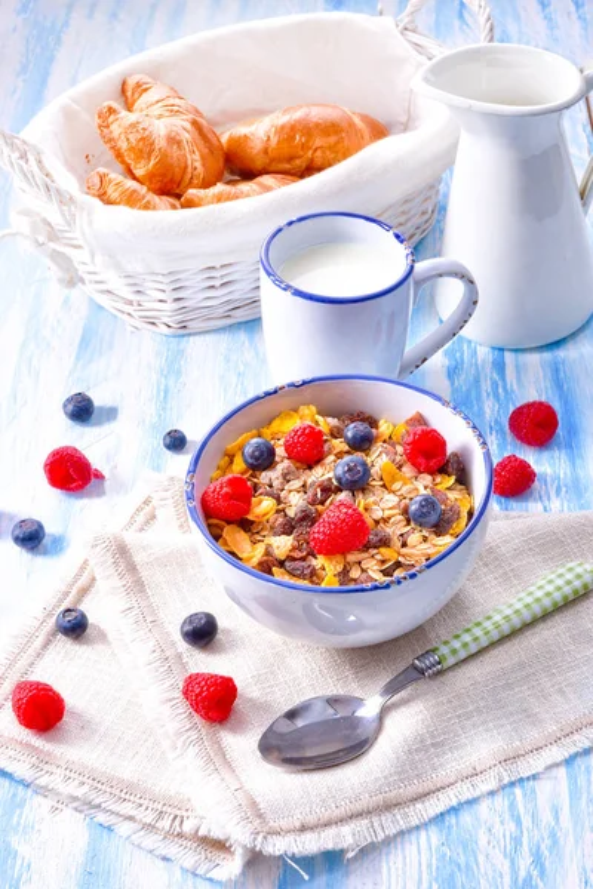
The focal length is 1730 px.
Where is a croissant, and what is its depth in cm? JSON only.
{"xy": [298, 140], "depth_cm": 105.8}
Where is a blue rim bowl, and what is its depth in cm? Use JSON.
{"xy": [358, 587], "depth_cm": 75.7}
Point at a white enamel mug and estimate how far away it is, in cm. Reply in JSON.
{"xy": [350, 316], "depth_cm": 89.3}
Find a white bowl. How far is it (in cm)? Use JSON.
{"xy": [346, 602], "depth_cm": 76.1}
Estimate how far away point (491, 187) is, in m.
0.950
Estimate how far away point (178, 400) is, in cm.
98.9
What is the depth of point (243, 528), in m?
0.812
